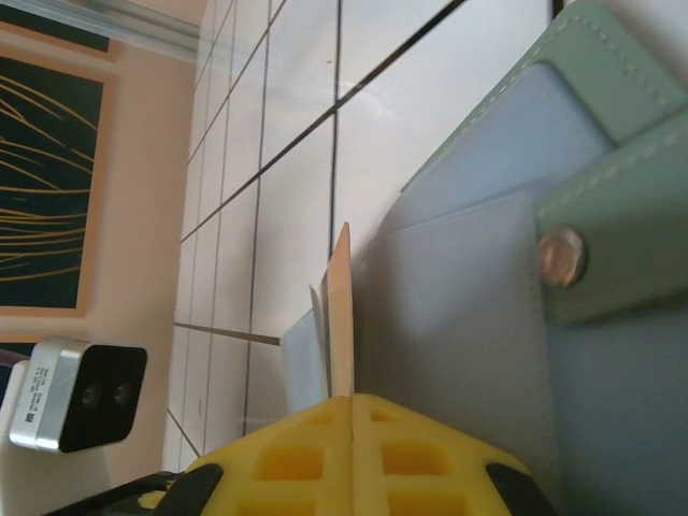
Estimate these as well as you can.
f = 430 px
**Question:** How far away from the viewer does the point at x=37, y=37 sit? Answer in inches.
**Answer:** 21 inches

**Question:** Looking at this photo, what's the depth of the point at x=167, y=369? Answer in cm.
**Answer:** 57 centimetres

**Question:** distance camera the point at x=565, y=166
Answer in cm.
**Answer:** 8 centimetres

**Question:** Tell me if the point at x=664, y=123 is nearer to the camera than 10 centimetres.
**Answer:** yes

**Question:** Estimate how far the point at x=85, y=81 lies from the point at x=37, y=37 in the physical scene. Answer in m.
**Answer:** 0.07 metres

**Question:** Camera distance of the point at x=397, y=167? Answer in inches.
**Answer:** 5 inches

